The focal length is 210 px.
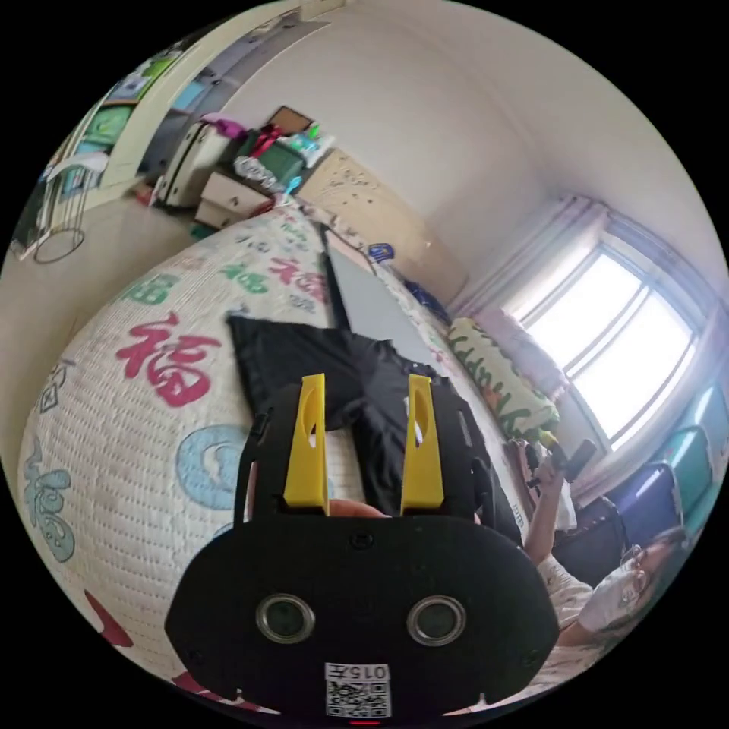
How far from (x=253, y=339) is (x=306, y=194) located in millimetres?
2207

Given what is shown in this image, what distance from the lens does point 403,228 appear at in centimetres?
216.8

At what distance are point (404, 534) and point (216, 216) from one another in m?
2.056

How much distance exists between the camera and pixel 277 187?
47.71 inches

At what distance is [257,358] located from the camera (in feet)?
1.038

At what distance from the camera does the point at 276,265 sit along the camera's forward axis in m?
0.599

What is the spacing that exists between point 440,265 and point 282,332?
2.826m

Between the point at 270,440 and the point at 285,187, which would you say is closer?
the point at 270,440

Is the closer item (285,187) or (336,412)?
(336,412)

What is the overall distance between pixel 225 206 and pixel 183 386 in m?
1.786

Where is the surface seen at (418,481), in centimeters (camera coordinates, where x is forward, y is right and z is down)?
(6.6, 1.7, 3.8)

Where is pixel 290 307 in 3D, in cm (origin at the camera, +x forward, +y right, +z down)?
(48.7, -19.2, -15.6)

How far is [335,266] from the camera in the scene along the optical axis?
95.4cm

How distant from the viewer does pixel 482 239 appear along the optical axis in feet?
7.874

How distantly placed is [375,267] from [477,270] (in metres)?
1.772

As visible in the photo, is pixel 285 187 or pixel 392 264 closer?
pixel 285 187

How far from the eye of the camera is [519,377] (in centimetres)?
132.4

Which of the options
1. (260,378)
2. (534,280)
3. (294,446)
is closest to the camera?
(294,446)

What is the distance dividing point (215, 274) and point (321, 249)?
88.1 centimetres

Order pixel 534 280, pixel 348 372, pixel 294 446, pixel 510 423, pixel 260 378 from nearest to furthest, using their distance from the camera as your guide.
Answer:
1. pixel 294 446
2. pixel 260 378
3. pixel 348 372
4. pixel 510 423
5. pixel 534 280

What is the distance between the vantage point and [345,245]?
1591mm

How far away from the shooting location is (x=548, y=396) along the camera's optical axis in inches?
48.16

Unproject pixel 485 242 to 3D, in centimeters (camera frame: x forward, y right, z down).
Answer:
(243.2, 165.2, -181.9)
